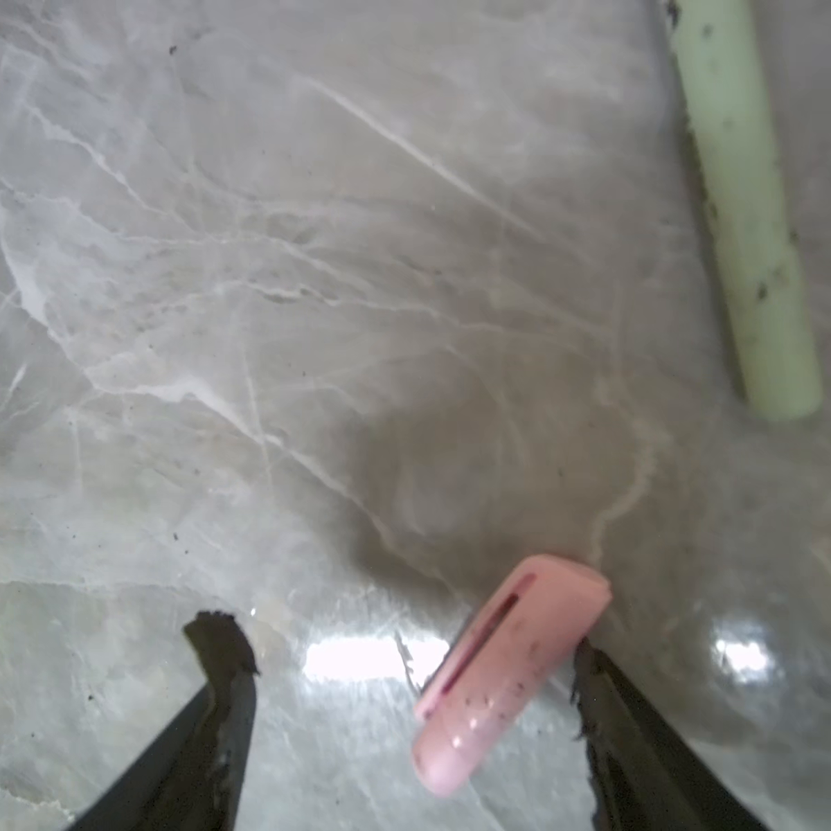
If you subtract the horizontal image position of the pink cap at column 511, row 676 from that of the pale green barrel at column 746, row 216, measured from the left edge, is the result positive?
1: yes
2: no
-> 1
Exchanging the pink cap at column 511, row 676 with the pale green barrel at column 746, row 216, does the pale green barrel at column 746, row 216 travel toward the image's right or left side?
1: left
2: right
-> 1
